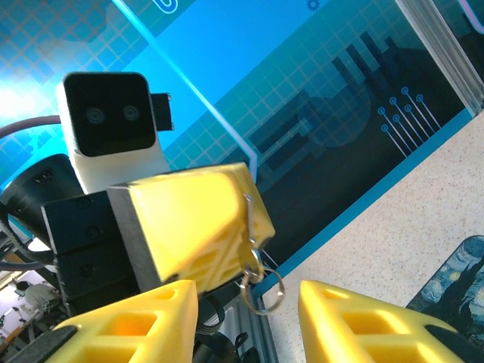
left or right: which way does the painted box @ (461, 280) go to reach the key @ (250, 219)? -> Left.
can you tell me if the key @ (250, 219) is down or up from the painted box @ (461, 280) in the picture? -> Up.
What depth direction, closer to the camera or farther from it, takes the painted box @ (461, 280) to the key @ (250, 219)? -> Closer.
